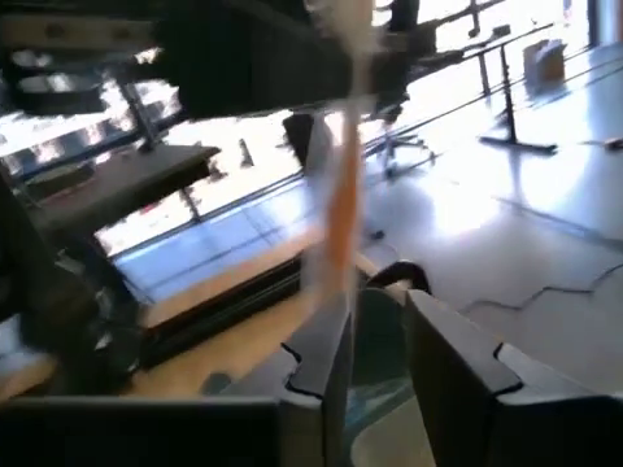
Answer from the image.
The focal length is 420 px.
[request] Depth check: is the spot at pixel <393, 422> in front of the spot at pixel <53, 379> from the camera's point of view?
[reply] yep
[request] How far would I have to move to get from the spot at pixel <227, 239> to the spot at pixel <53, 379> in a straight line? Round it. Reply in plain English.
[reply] I get 263 centimetres.
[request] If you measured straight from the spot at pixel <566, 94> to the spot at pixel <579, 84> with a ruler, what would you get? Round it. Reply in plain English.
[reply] roughly 30 centimetres
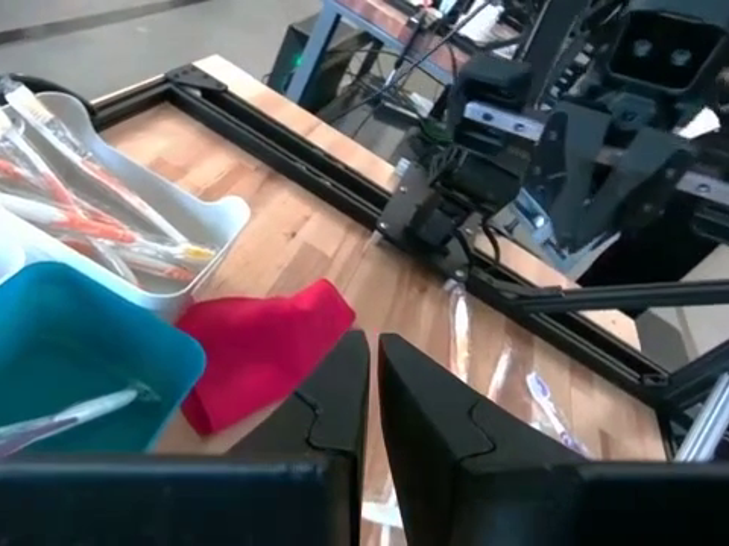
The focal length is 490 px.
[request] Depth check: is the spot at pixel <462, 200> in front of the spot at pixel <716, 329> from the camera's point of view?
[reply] yep
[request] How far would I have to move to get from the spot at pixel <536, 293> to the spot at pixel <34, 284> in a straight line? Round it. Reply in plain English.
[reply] I get 52 centimetres.
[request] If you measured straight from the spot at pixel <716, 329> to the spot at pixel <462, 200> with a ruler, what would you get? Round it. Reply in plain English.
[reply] roughly 276 centimetres
